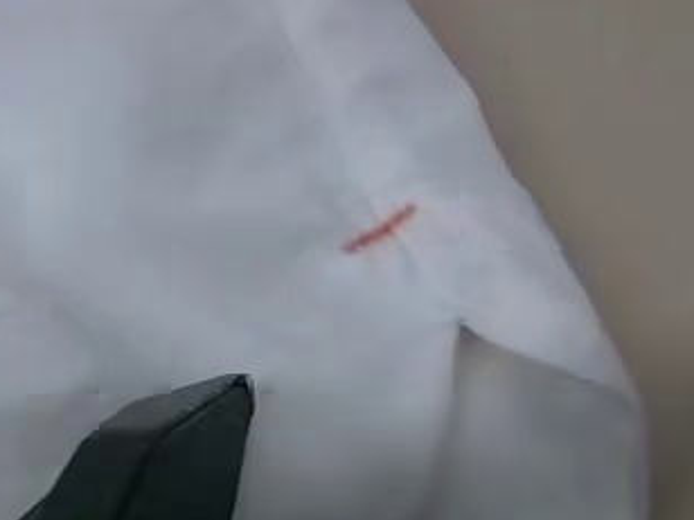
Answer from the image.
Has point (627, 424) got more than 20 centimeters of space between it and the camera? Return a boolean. false
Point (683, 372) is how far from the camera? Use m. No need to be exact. 0.10 meters
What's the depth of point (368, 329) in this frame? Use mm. 98 millimeters
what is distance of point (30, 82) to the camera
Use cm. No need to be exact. 11 centimeters
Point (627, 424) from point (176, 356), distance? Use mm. 50 millimeters
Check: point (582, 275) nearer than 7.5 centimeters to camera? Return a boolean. false
